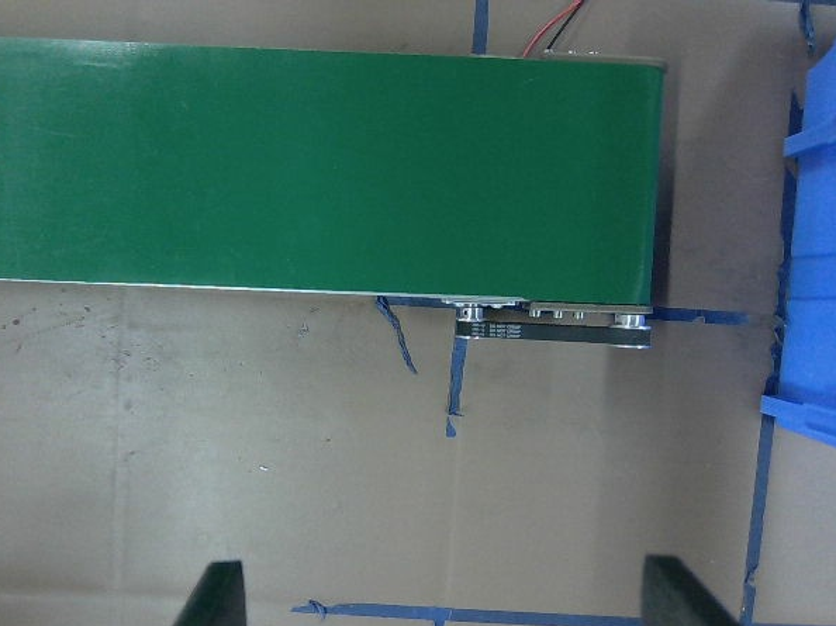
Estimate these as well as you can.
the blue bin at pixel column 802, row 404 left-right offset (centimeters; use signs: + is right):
26.7
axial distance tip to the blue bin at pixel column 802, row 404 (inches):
11.2
